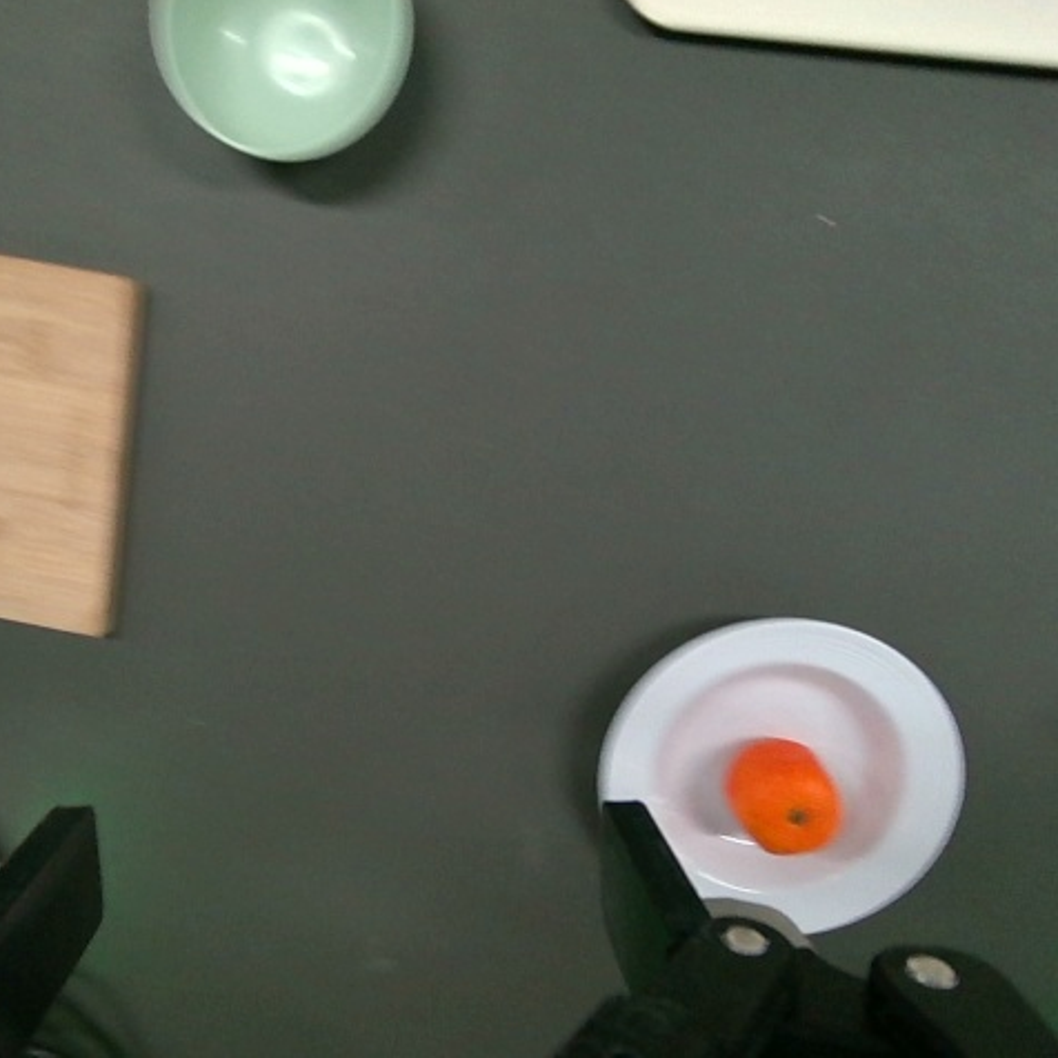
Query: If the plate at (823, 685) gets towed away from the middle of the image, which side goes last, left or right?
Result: left
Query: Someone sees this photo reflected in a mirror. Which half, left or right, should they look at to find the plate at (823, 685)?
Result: left
